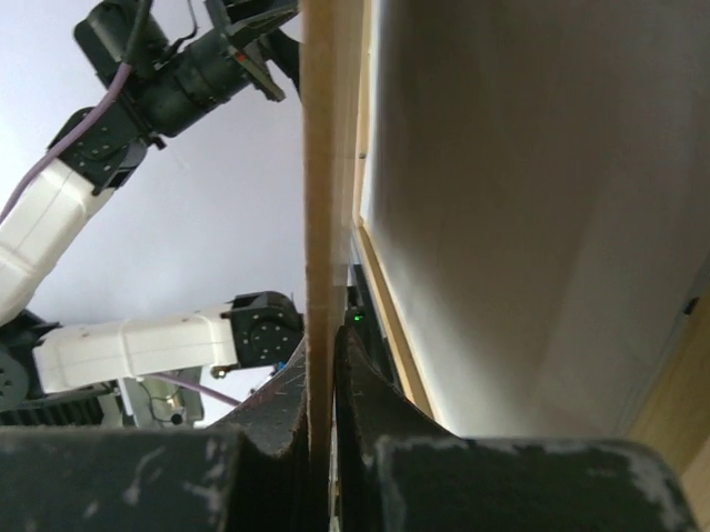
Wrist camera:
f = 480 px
1. how about pixel <426, 283>, is it farther than 27 inches from the camera
no
2. how about pixel <482, 27>, is it farther than 4.3 inches from the camera
yes
3. how about pixel <441, 116>, is it farther than 5 inches from the camera
yes
4. how about pixel <508, 277>, is it farther than 19 inches from the camera
no
5. how about pixel <11, 383>, is it farther than 12 inches from the camera
yes
6. how about pixel <31, 171>, is it farther than 40 inches from the camera
no
7. From this vantage point, how far off is pixel <45, 186>? Tell me briefly.
The distance between the lens and pixel <45, 186> is 16.8 inches.
